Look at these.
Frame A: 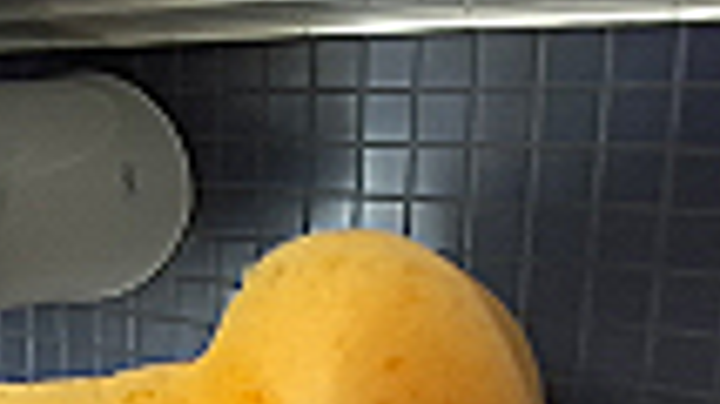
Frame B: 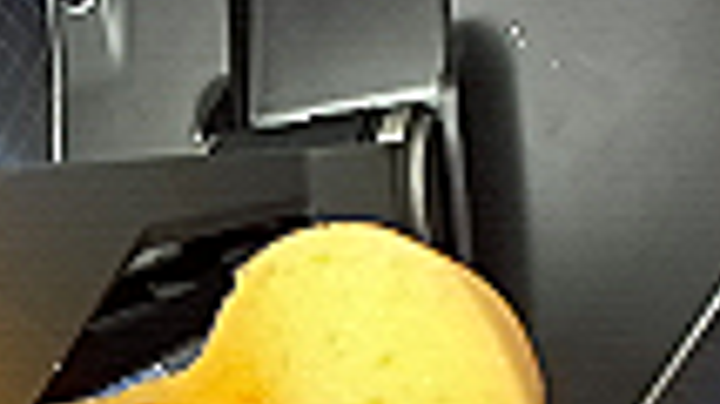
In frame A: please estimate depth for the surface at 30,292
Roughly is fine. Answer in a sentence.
The estimated depth of the surface at 30,292 from the camera is 0.49 m.
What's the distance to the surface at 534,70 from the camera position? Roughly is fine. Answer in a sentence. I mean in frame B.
The picture puts the surface at 534,70 at a depth of 0.41 m.
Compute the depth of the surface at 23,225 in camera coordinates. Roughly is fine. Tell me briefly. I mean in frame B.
The depth of the surface at 23,225 is 0.15 m.
